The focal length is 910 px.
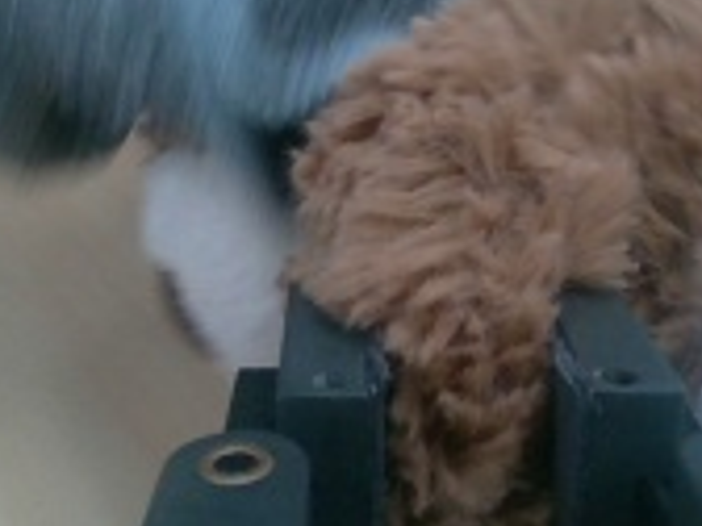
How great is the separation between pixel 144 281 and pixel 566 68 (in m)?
0.170

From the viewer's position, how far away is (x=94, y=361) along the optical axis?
0.748 feet

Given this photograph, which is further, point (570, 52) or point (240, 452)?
point (570, 52)

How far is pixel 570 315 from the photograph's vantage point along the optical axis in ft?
0.285

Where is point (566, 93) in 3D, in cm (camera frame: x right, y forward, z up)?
(2.3, 9.6, 1.8)

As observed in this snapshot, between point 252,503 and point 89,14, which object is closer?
point 252,503

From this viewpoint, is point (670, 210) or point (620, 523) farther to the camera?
point (670, 210)

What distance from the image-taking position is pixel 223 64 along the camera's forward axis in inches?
5.38

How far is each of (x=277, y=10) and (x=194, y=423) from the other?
0.371 feet

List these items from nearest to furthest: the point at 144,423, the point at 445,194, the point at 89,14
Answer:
the point at 445,194, the point at 89,14, the point at 144,423

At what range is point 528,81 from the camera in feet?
0.317

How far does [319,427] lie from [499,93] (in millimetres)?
41

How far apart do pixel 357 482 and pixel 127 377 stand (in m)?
0.156

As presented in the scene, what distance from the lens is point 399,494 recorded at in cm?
8.6

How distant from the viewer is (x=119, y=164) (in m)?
0.282

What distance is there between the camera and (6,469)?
207 millimetres

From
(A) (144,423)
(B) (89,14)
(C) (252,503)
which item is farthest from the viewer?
(A) (144,423)

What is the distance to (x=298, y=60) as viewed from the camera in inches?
5.17

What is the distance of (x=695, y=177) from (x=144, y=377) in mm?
156

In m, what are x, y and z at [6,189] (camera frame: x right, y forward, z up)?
(-0.105, 0.279, 0.022)

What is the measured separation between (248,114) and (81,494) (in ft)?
0.353

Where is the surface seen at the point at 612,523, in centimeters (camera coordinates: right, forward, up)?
(2.3, 7.8, -2.3)

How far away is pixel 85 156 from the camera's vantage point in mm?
177
